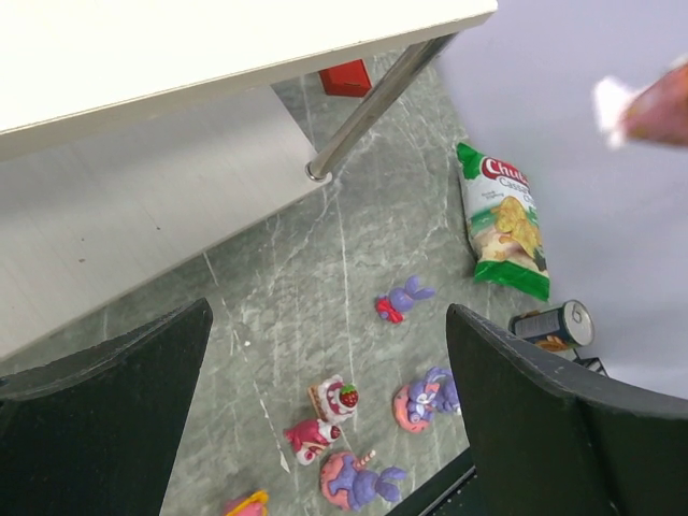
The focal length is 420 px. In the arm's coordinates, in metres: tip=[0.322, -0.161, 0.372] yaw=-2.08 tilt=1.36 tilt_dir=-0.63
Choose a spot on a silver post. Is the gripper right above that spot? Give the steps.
Silver post: at (416, 56)
Going straight down, the gripper lands at: (167, 406)
Error right in the picture ~ 0.115 m
Error up in the picture ~ 0.275 m
Picture right, in the arm's axes = (cos(yaw), sin(yaw)) = (cos(-2.08), sin(-2.08)) = (-0.487, -0.873)
Picture up, in the arm's axes = (-sin(yaw), cos(yaw)) = (0.873, -0.487)
Move = error right * picture right + error up * picture up = 0.115 * (-0.487, -0.873) + 0.275 * (0.873, -0.487) = (0.184, -0.234) m
New position = tip + move = (0.322, -0.161) + (0.184, -0.234) = (0.506, -0.395) m
Length of the move = sqrt(0.184**2 + (-0.234)**2) = 0.298 m
Lined up (within 0.02 m)? 0.298 >= 0.02, so no
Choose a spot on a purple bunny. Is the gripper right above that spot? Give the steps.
Purple bunny: at (390, 306)
Going straight down, the gripper lands at: (167, 406)
Error right in the picture ~ 0.263 m
Error up in the picture ~ 0.147 m
Picture right, in the arm's axes = (cos(yaw), sin(yaw)) = (cos(-2.08), sin(-2.08)) = (-0.487, -0.873)
Picture up, in the arm's axes = (-sin(yaw), cos(yaw)) = (0.873, -0.487)
Move = error right * picture right + error up * picture up = 0.263 * (-0.487, -0.873) + 0.147 * (0.873, -0.487) = (0.000, -0.301) m
New position = tip + move = (0.322, -0.161) + (0.000, -0.301) = (0.322, -0.462) m
Length of the move = sqrt(0.000**2 + (-0.301)**2) = 0.301 m
Lined up (within 0.02 m)? 0.301 >= 0.02, so no
